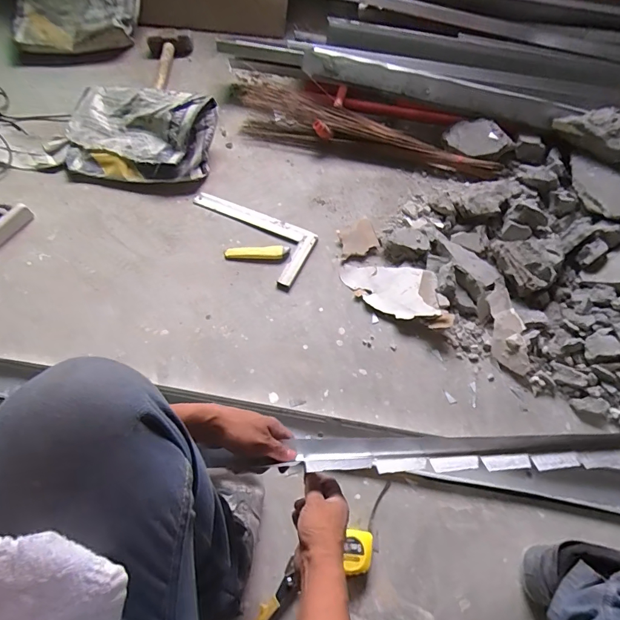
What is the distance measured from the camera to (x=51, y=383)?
0.986ft

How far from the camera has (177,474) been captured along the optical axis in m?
0.328

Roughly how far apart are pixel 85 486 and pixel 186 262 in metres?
0.755

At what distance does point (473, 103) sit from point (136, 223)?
3.166 ft

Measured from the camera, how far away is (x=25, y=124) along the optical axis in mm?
1271

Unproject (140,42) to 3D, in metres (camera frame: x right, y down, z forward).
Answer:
(-0.599, -0.948, 1.410)

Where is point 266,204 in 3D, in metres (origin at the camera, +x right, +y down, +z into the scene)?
(-0.115, -0.278, 1.045)

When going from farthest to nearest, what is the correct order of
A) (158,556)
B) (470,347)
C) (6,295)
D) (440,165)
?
(440,165)
(6,295)
(470,347)
(158,556)

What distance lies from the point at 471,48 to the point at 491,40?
9.2 cm

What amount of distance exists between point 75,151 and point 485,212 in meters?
1.133

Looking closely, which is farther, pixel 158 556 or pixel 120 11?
pixel 120 11

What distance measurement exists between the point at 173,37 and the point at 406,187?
1.020m

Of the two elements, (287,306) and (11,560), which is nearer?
(11,560)

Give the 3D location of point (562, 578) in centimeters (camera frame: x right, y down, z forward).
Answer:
(37.0, 39.3, 57.8)

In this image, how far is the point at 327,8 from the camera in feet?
4.252

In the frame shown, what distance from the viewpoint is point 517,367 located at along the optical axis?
81.6 centimetres

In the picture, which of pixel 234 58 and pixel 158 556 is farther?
pixel 234 58

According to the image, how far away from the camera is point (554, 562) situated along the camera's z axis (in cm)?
61.7

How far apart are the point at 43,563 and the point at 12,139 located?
140.4 cm

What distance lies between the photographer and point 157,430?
0.322 metres

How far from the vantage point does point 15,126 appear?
49.66 inches

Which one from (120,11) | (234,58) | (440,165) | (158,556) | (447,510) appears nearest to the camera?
(158,556)

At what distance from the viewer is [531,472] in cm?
73.9
